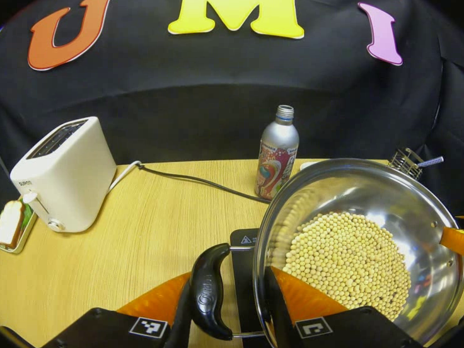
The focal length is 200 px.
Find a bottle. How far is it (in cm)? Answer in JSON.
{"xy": [279, 137], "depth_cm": 26.9}
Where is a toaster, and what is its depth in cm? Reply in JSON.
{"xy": [63, 173], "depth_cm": 21.0}
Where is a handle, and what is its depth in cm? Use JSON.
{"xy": [206, 279], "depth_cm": 11.2}
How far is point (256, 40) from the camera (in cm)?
35.6
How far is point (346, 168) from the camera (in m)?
0.204
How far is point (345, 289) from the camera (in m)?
0.153
